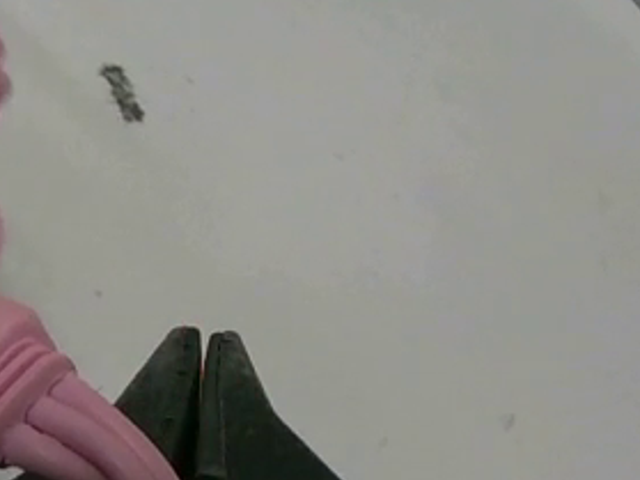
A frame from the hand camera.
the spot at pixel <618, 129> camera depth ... 57.5 cm
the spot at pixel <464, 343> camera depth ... 47.6 cm
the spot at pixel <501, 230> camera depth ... 50.5 cm
